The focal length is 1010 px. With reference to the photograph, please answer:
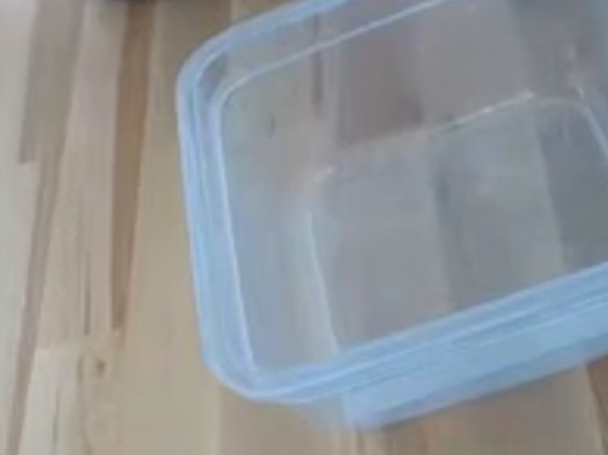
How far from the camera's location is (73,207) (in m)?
0.47

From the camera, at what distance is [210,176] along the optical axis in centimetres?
36.1

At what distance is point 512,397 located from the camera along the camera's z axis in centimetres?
32.9

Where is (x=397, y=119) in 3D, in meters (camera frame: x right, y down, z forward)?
(0.039, -0.043, 0.424)

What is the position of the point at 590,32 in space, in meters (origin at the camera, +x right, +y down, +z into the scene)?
(0.108, -0.072, 0.386)

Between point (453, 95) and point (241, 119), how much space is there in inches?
3.39

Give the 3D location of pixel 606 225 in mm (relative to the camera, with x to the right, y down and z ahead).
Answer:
(107, 0, 358)

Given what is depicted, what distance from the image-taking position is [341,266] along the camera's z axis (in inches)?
15.35

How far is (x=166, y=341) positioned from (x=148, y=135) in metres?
0.12

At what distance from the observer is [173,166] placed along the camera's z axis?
18.17 inches

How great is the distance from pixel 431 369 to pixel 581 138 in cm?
13.0

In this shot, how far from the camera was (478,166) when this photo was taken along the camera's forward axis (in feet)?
1.30

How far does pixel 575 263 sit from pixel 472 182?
58mm

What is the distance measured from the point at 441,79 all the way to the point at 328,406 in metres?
0.16

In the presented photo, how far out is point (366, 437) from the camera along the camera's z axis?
0.34m

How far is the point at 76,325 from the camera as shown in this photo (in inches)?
16.61

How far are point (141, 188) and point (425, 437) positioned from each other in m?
0.19

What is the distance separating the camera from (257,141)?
42.1 cm
